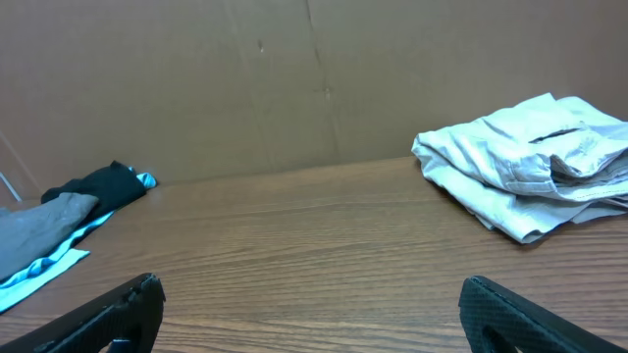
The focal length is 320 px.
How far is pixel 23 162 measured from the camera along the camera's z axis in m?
0.822

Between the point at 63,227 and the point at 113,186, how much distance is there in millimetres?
140

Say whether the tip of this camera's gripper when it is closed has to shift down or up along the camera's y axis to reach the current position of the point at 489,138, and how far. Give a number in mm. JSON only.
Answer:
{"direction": "up", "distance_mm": 87}

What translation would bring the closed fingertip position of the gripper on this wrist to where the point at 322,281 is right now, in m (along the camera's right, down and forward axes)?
(0.013, 0.087, 0.270)

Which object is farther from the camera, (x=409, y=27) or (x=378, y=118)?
(x=378, y=118)

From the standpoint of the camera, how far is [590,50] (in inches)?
19.78

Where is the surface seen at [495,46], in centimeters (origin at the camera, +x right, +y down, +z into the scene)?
(30.5, -21.4, 52.3)

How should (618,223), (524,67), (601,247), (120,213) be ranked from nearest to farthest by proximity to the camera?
(601,247) < (618,223) < (524,67) < (120,213)

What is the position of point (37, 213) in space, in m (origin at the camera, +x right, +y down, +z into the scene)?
(-0.543, 0.075, 0.626)

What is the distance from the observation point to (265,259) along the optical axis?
16.71 inches

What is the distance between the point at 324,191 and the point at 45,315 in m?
0.428

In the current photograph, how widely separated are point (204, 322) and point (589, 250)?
1.350ft

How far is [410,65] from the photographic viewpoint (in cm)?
55.9

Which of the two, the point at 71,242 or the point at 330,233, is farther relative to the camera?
the point at 71,242

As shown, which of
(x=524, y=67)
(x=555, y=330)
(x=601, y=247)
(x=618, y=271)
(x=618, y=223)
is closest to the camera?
(x=555, y=330)

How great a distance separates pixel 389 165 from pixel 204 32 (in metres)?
0.424

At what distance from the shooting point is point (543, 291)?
0.292 m

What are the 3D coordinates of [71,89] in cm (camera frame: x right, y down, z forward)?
(-52.8, -18.9, 69.3)

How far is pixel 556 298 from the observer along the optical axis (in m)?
0.283

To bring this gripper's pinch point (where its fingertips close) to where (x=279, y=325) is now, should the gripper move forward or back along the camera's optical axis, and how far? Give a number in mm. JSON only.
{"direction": "forward", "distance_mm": 227}

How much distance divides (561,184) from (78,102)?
2.936ft

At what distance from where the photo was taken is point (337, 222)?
1.530 ft

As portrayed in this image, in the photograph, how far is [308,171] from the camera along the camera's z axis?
657 mm

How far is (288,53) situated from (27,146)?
0.721 meters

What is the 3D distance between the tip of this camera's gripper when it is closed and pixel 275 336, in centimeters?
25.1

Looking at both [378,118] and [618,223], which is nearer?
[618,223]

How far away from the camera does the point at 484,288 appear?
8.3 cm
